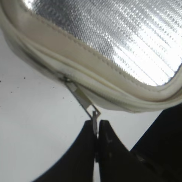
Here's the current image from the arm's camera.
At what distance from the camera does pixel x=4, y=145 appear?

249 millimetres

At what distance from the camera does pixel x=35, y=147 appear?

261 millimetres

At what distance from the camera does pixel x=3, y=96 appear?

238 millimetres

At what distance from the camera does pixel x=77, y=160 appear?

76 millimetres

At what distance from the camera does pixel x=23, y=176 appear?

264 millimetres

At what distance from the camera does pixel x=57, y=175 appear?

66 millimetres

